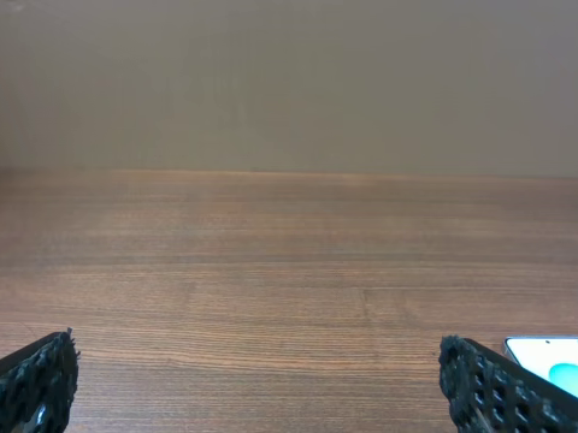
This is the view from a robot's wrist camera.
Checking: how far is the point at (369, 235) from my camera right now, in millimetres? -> Around 474 mm
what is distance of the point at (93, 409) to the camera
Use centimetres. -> Around 26.3 cm
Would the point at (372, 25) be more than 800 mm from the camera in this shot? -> No
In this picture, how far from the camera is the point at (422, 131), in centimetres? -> Around 60.4 cm
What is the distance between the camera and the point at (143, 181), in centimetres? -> Around 59.2 cm
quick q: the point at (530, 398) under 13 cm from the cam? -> Yes
